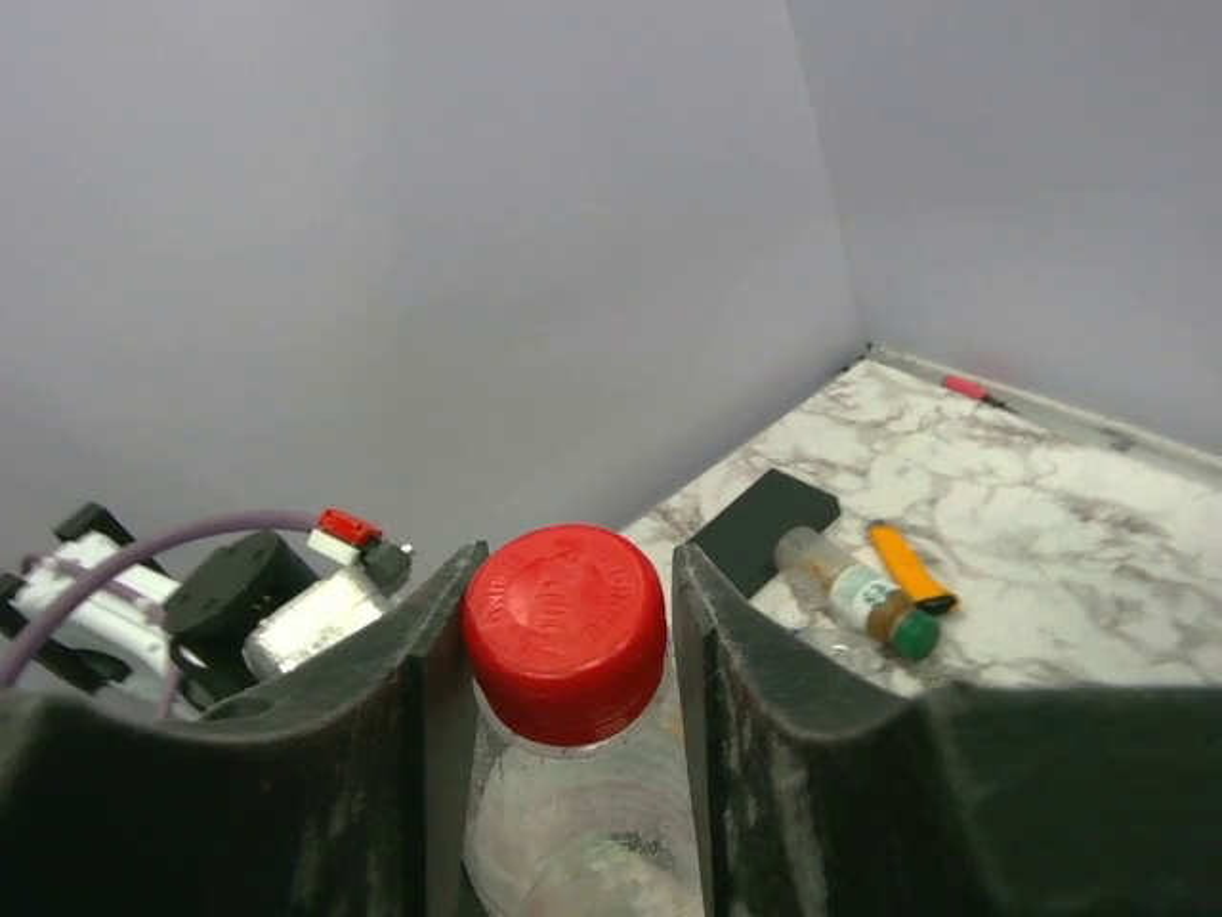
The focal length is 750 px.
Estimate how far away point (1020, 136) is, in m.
0.683
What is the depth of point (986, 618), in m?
0.656
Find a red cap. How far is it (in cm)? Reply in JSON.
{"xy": [566, 606], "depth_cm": 11.3}
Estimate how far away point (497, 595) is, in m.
0.115
